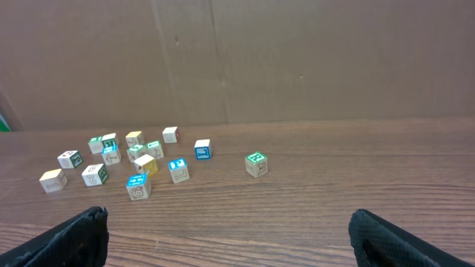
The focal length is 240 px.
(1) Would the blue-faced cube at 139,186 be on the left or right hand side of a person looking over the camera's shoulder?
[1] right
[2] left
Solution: [2] left
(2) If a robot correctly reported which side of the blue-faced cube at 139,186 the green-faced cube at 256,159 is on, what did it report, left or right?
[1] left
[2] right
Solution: [2] right
